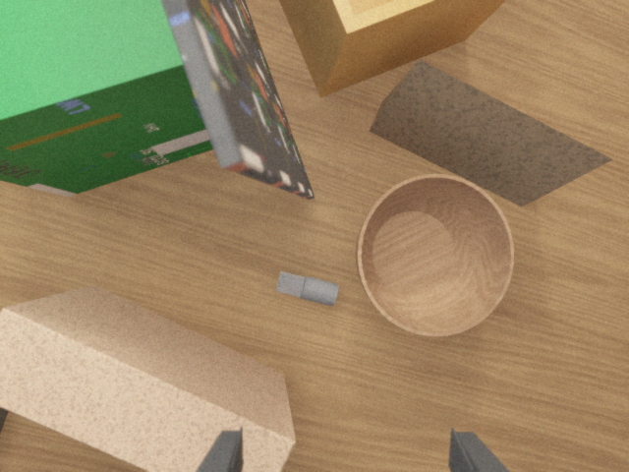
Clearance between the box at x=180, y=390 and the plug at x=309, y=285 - 1.7 in
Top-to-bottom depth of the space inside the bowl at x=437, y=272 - 1.5 in
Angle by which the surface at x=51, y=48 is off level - 0°
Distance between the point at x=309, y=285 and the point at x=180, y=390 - 4.2 in
